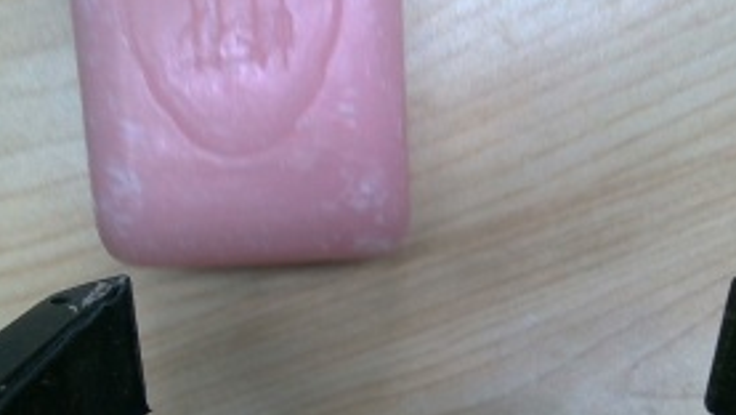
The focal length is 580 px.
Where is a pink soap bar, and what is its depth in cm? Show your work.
Pixel: (240, 59)
Edges: (87, 120), (403, 106)
Size in the image = √((403 - 87)² + (120 - 106)²) = 316 px
True size ≈ 5.0 cm
Depth = focal length × true size / size in the image = 580 × 5.0 / 316 = 9.2 cm
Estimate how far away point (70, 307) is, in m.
0.076
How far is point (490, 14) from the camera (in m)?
0.115
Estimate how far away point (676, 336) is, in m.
0.126
